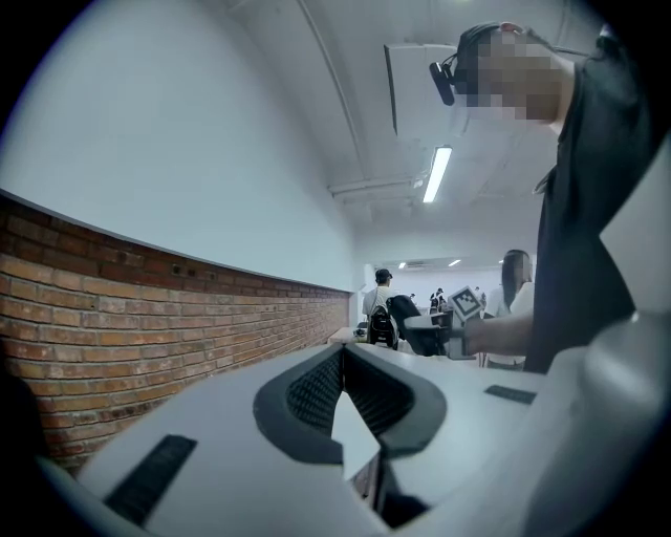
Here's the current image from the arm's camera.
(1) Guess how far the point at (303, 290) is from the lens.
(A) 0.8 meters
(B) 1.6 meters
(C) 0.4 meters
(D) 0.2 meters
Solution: B
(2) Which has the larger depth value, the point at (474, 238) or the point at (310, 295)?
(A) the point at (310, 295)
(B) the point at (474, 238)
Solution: B
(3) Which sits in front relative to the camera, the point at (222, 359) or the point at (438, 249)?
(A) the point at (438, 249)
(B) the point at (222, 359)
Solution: B
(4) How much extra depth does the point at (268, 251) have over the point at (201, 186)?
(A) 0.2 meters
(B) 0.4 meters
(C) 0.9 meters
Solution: B
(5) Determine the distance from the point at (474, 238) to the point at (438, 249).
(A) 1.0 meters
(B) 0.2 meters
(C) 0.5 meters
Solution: A
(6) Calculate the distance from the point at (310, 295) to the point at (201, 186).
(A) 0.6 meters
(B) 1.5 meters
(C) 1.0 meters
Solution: B
